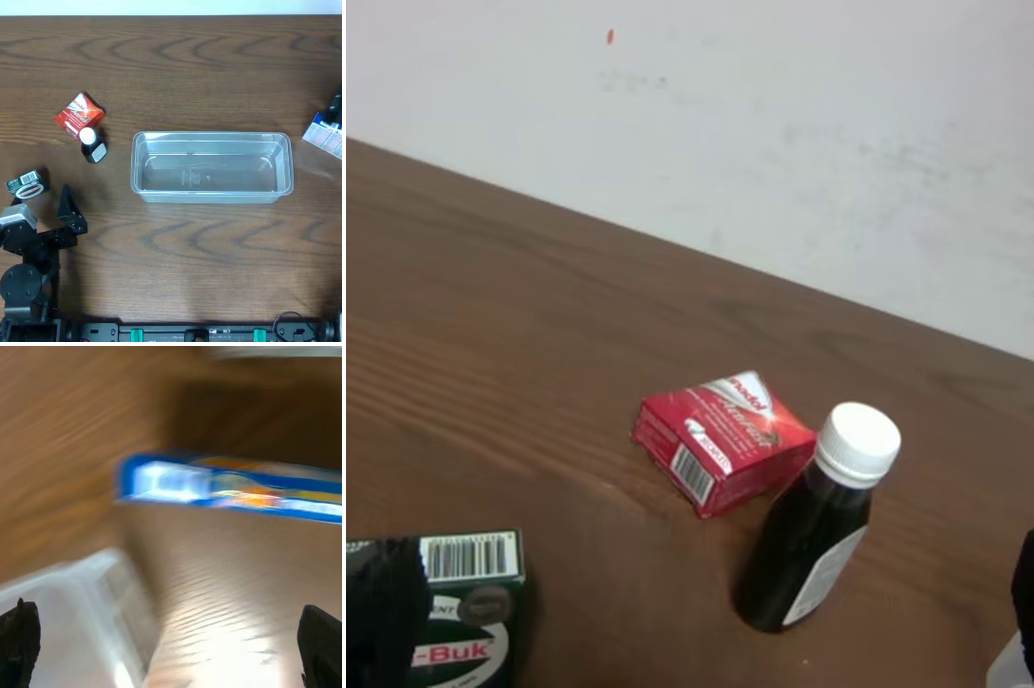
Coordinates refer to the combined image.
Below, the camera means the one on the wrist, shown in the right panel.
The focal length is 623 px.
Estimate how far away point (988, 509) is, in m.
0.41
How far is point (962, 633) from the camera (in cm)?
31.4
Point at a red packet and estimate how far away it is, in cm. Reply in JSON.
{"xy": [721, 444], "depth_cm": 33.0}
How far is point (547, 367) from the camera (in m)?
0.41
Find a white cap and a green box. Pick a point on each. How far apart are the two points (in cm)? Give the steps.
White cap: pixel (861, 444), depth ≈ 24.1 cm
Green box: pixel (463, 593), depth ≈ 20.2 cm
Gap in the image plane ≈ 14.6 cm
Depth gap = 24.1 − 20.2 = 3.9 cm
Straight-line distance = √(gap in the image plane² + depth gap²) = √(14.6² + 3.9²) = 15.1 cm
